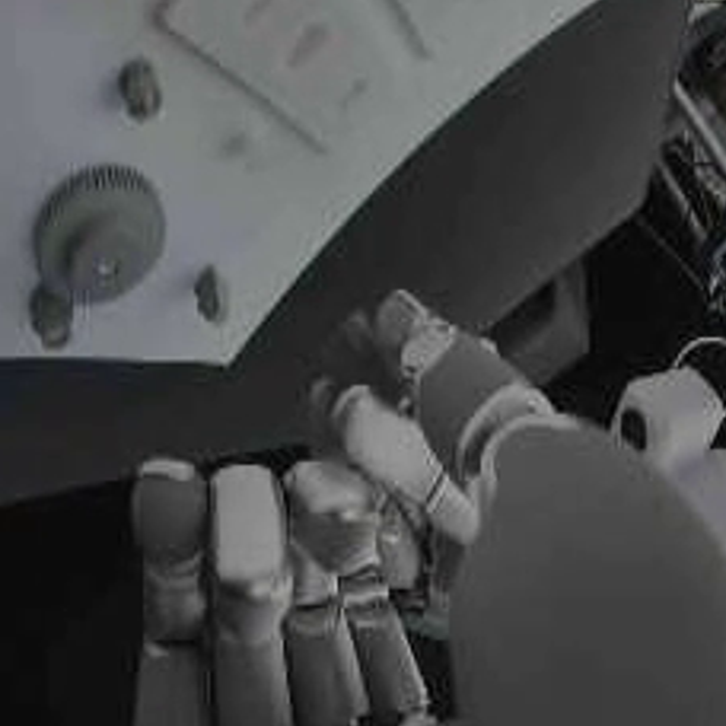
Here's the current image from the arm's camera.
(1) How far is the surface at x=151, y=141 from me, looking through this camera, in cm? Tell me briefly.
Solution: Roughly 16.8 centimetres.
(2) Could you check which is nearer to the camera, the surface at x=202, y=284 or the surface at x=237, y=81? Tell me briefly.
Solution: The surface at x=237, y=81.
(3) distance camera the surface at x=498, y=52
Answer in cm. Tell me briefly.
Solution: It's roughly 22.6 centimetres from the lens.
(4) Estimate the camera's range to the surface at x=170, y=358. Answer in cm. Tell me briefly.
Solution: Roughly 29.1 centimetres from the viewpoint.
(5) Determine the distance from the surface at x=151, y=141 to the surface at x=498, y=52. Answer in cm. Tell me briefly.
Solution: Just about 18.6 centimetres.
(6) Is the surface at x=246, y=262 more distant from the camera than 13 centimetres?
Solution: Yep
